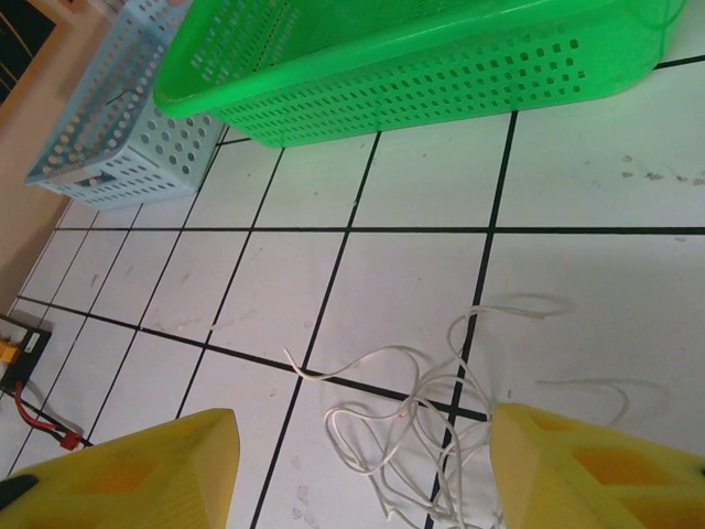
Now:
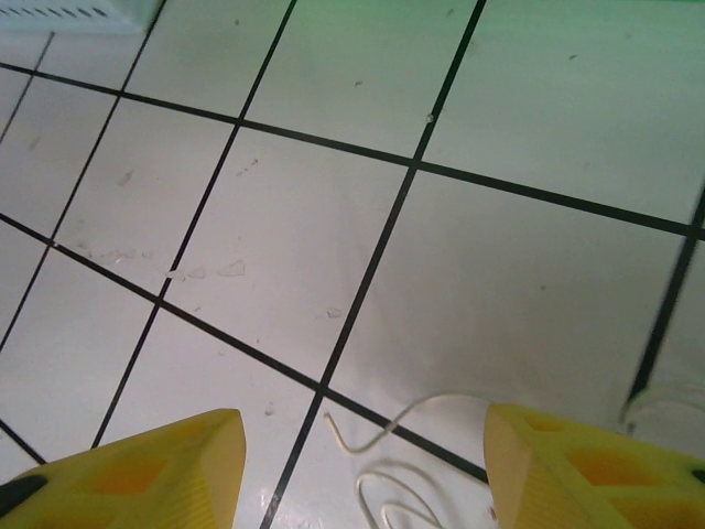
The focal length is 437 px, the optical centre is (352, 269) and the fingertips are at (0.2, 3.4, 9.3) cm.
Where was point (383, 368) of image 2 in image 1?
[336, 348]
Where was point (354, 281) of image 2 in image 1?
[318, 303]
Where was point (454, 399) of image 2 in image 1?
[376, 354]
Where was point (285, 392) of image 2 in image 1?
[281, 379]
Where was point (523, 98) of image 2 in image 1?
[402, 181]
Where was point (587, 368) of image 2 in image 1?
[445, 316]
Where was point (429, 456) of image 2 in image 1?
[365, 394]
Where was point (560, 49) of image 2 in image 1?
[418, 152]
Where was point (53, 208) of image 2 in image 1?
[140, 307]
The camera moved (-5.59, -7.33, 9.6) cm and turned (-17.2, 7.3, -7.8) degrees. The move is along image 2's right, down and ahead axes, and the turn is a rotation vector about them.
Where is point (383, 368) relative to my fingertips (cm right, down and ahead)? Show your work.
Same point in image 1: (336, 348)
Lens distortion: small
Without the rotation = (336, 348) rotated by (17.2, -7.3, 7.8) degrees = (278, 209)
Shift in y = 209 - 368 = -159 px
Pixels from centre = 209 - 269 = -60 px
Depth = (focal length × move down - pixels from centre × move ahead) / shift = (437 × (-7.33) - (-60) × 9.6) / (-159) = (-3203.21 - (-576)) / (-159) = -2627.21 / (-159) = 16.5 cm
Right of the camera = (x - centre x) × depth / focal length = (383 - 352) × 16.5 / 437 = 1.2 cm
Down from the camera = (y - centre y) × depth / focal length = (368 - 269) × 16.5 / 437 = 3.7 cm
Offset = (right, down, depth) - fingertips = (1.2, 3.7, 16.5) - (0.2, 3.4, 9.3) = (1.0, 0.3, 7.2) cm
If I closed now, would that point be between the fingertips? no
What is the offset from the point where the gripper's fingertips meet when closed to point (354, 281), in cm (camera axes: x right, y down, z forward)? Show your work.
Same point in image 1: (318, 303)
Lens distortion: small
Without the rotation = (318, 303) rotated by (17.2, -7.3, 7.8) degrees = (264, 161)
Shift in y = 161 - 281 = -120 px
Pixels from centre = 161 - 269 = -108 px
Depth = (focal length × move down - pixels from centre × move ahead) / shift = (437 × (-7.33) - (-108) × 9.6) / (-120) = (-3203.21 - (-1036.8)) / (-120) = -2166.41 / (-120) = 18.1 cm
Right of the camera = (x - centre x) × depth / focal length = (354 - 352) × 18.1 / 437 = 0.1 cm
Down from the camera = (y - centre y) × depth / focal length = (281 - 269) × 18.1 / 437 = 0.5 cm
Offset = (right, down, depth) - fingertips = (0.1, 0.5, 18.1) - (0.2, 3.4, 9.3) = (-0.1, -2.9, 8.8) cm
If I closed now, would that point be between the fingertips? no
